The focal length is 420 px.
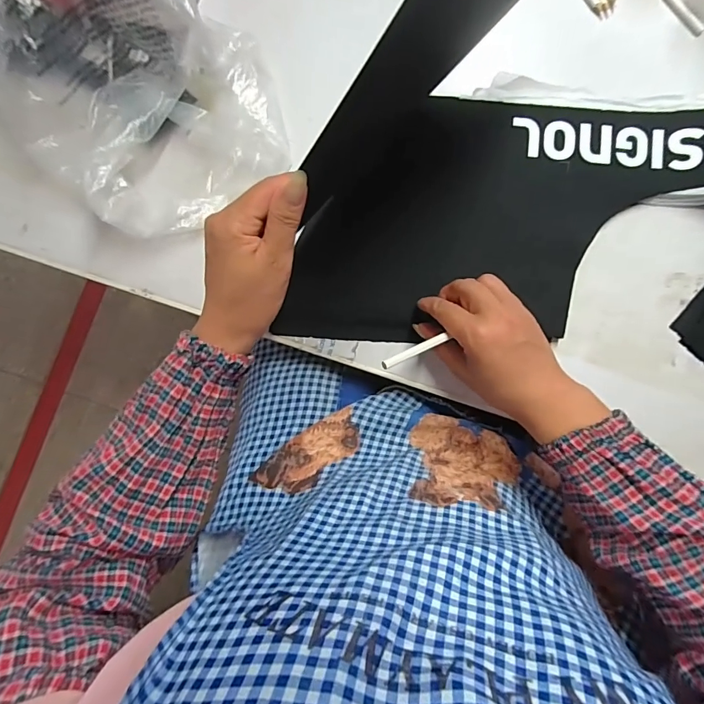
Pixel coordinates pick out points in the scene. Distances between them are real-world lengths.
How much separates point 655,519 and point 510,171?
1.073 ft

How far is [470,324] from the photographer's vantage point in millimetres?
324

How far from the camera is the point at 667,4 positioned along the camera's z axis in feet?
1.38

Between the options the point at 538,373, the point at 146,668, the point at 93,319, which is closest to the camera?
the point at 146,668

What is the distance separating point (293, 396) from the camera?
424 millimetres

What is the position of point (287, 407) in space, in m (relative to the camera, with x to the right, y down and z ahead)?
(-0.064, 0.055, 0.421)

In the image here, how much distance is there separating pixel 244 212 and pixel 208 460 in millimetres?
184

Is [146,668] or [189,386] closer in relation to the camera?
[146,668]

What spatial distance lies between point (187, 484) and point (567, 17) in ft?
1.90

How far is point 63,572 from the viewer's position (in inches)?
10.50

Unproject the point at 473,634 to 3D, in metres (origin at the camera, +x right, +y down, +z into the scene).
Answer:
(0.061, 0.140, 0.214)

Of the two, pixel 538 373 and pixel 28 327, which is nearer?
pixel 538 373

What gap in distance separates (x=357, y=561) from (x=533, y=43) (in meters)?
0.51

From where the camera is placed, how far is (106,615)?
27.3 centimetres

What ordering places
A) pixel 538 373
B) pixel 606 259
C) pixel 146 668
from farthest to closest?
1. pixel 606 259
2. pixel 538 373
3. pixel 146 668

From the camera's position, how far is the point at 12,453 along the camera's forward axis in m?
1.21

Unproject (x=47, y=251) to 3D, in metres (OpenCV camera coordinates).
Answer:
(-0.309, -0.104, 0.422)

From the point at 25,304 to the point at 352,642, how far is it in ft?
4.88

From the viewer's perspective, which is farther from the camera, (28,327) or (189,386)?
(28,327)

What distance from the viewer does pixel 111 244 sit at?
0.42 metres

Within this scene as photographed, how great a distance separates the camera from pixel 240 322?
0.29m

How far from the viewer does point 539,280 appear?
415mm

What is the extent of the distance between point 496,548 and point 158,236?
1.304 feet
